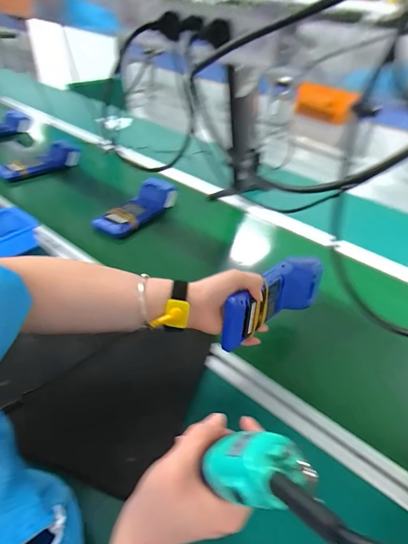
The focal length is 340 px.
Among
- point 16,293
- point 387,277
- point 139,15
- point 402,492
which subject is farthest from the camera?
point 387,277

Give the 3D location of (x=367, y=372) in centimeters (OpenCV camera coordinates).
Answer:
(34.8, 21.4, 72.7)

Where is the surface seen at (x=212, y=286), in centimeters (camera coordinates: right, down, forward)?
(1.1, 1.7, 41.4)

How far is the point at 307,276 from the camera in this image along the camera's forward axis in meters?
0.511

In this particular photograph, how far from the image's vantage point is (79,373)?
43.9cm

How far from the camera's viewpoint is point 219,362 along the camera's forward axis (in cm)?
50.9

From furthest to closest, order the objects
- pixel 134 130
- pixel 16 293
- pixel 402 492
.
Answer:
pixel 134 130 > pixel 402 492 > pixel 16 293

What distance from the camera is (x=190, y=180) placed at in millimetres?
998

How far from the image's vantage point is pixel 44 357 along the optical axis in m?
0.472

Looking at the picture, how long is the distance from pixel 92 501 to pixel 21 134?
991mm

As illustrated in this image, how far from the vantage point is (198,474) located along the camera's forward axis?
24.4cm

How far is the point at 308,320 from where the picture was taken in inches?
29.80

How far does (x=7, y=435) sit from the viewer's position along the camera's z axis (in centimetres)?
30.5

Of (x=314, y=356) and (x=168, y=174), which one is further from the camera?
(x=168, y=174)

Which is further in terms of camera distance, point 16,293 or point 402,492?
point 402,492

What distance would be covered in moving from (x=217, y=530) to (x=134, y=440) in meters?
0.230

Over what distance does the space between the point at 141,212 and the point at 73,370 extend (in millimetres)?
423

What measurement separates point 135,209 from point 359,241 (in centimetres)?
57.2

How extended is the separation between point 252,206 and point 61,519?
0.780 meters

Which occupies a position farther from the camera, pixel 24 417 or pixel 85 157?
pixel 85 157

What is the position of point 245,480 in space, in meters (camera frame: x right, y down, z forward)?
(0.023, 0.118, 0.193)

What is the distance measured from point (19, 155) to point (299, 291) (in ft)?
3.011

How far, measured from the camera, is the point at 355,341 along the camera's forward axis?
72.6 centimetres
